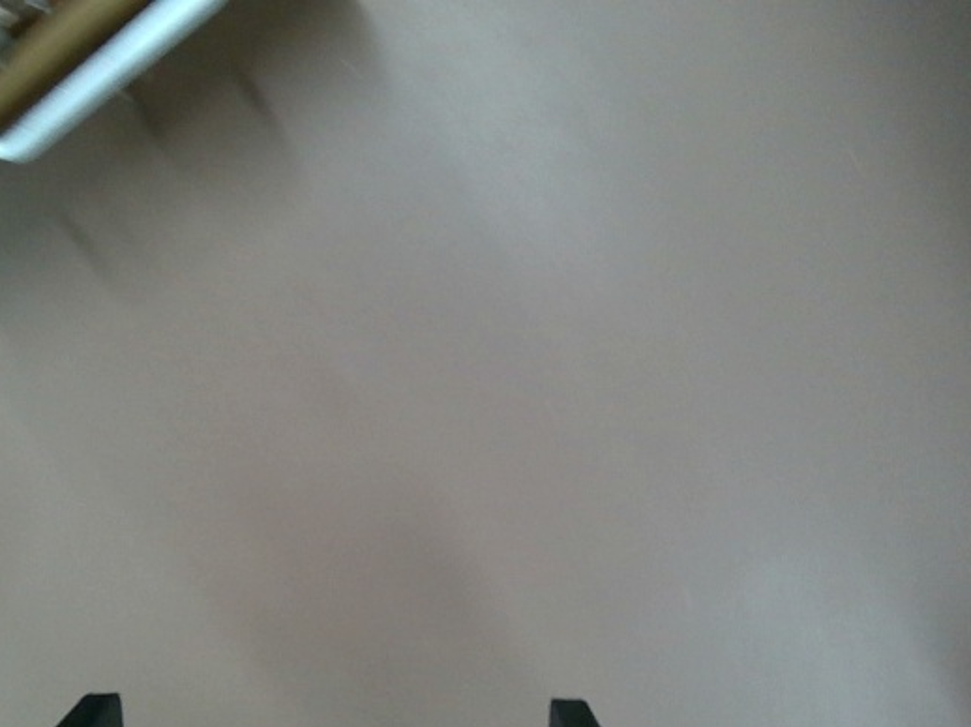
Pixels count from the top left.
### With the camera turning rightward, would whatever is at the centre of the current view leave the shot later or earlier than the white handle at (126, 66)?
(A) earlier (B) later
B

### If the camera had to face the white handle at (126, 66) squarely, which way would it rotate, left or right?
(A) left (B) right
A

